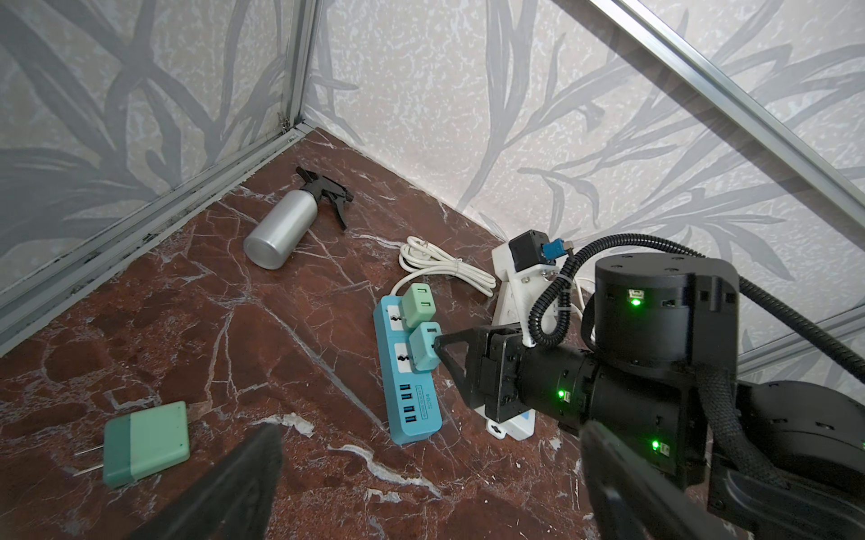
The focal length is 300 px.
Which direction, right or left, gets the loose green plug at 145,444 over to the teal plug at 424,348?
Right.

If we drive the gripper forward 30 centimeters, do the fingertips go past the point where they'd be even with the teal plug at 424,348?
Yes.

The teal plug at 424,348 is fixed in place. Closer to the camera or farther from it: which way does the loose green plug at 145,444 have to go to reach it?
Farther.

